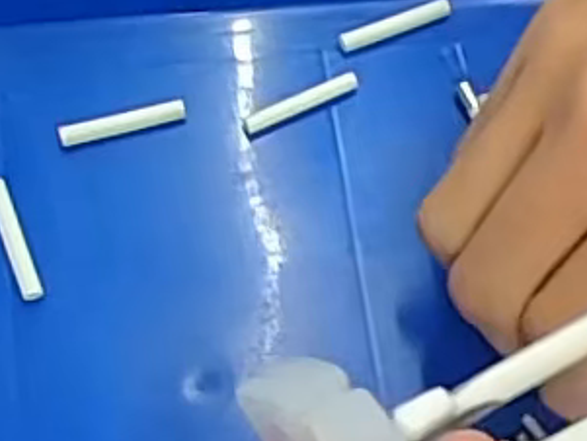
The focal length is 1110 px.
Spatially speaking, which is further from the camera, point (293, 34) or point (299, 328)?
point (293, 34)

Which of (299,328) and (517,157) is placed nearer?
(517,157)

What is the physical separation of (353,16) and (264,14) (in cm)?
2.6

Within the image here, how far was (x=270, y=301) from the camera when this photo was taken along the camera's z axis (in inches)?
11.37

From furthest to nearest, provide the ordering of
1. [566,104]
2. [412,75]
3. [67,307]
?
[412,75], [67,307], [566,104]

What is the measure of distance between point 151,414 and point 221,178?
0.216 feet

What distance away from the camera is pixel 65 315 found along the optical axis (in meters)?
0.283

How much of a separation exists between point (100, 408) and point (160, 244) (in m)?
0.046

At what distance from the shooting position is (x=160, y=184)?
298mm

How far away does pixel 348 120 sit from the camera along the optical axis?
30.8cm

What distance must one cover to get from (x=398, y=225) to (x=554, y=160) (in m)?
0.080

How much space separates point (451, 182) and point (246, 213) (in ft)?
0.216

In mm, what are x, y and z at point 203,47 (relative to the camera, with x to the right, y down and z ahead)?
(-25, -48, 314)

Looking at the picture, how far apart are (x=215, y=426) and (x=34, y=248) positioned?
0.065 m

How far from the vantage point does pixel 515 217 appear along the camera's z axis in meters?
0.233

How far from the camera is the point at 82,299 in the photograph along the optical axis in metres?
0.285

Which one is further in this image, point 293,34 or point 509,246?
point 293,34

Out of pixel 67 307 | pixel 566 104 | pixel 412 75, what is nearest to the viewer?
pixel 566 104

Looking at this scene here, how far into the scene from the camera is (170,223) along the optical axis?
29.5 cm

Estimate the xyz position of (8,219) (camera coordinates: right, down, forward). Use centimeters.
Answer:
(-7.3, 0.0, 28.9)

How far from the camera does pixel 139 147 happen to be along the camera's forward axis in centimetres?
30.1

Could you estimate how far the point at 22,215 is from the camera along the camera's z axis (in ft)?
0.952

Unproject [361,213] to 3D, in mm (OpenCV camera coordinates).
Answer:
(18, -2, 298)
